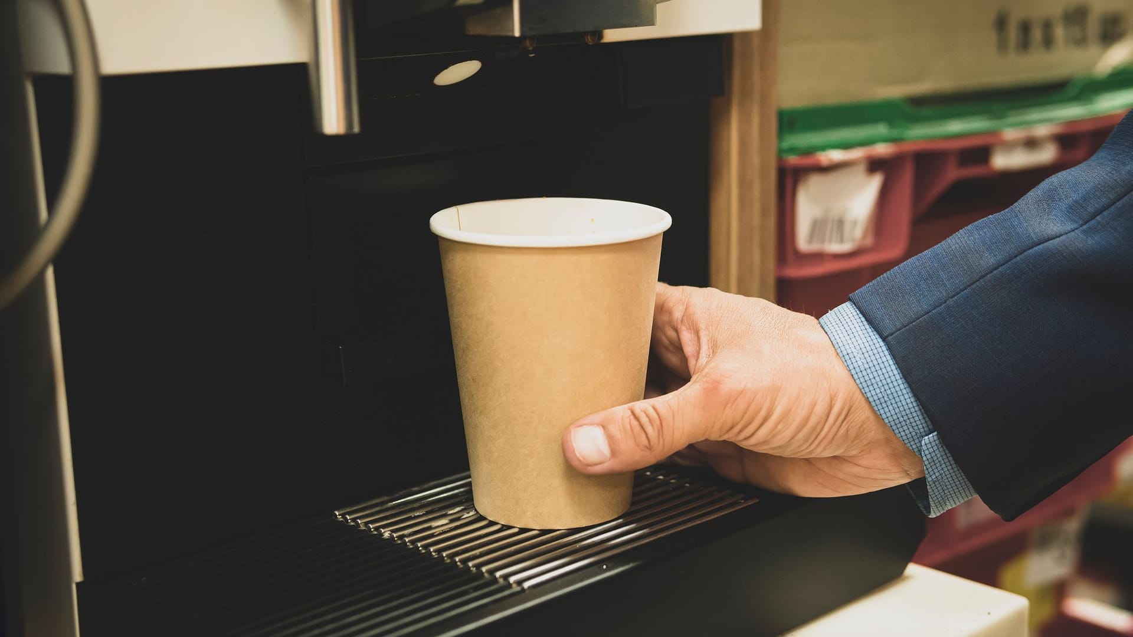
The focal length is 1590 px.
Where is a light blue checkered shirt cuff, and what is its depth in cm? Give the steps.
Pixel: (897, 408)
Opposite edges: (836, 308), (954, 506)
Apparent size = sqrt((954 - 836)^2 + (506 - 308)^2) = 230 px
Actual size ≈ 8.5 cm
Distance = focal length * actual size / apparent size = 1590 * 8.5 / 230 = 58.8 cm
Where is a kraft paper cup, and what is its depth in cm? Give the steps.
Pixel: (547, 344)
Opposite edges: (534, 527), (556, 199)
Apparent size = sqrt((556 - 534)^2 + (527 - 199)^2) = 329 px
Actual size ≈ 11.6 cm
Distance = focal length * actual size / apparent size = 1590 * 11.6 / 329 = 56.1 cm
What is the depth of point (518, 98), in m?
0.626
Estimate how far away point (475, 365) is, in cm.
56.5
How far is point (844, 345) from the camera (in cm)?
59.3
